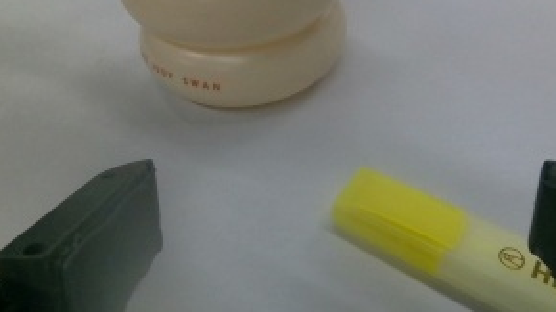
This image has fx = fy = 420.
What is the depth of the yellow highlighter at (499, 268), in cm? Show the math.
Actual size ≈ 2.6 cm
Edges: (475, 311), (517, 237)
Size in the image = √((517 − 475)² + (311 − 237)²) = 85 px
Distance = focal length × actual size / size in the image = 420 × 2.6 / 85 = 12.8 cm
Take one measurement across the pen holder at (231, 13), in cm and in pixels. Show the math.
Actual size ≈ 9.5 cm
Edges: (129, 13), (342, 13)
Size in the image = 342 − 129 = 213 px
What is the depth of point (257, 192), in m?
0.164
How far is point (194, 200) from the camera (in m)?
0.162
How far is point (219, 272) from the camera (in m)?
0.141
